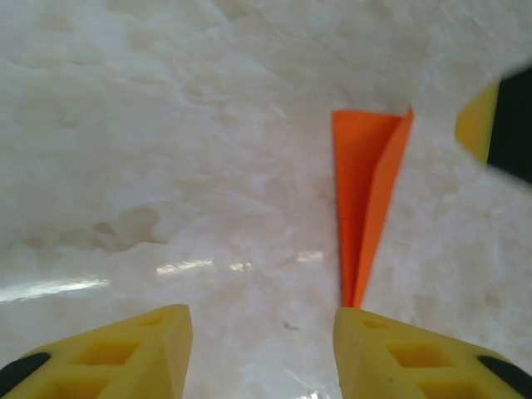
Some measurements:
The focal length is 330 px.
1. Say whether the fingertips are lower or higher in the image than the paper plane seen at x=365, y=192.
Lower.
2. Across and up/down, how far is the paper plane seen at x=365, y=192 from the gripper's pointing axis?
Right 3.4 inches, down 1.7 inches.
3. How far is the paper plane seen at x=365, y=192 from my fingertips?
Approximately 8.3 inches.
